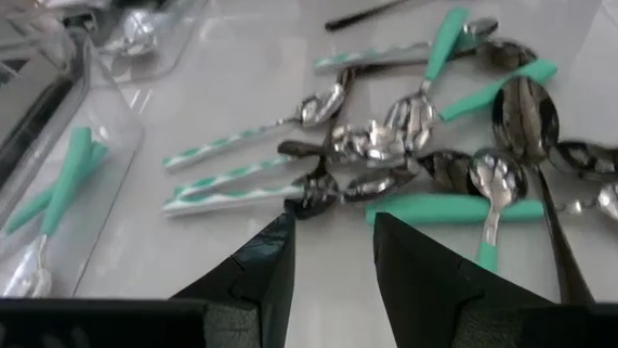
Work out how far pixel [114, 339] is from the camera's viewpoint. 3.6 cm
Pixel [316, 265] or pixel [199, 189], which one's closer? pixel [316, 265]
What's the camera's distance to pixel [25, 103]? 40.7 cm
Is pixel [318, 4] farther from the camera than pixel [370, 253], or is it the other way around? pixel [318, 4]
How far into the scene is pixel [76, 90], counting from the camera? 43.6 cm
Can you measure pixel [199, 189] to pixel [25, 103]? 29.2 cm
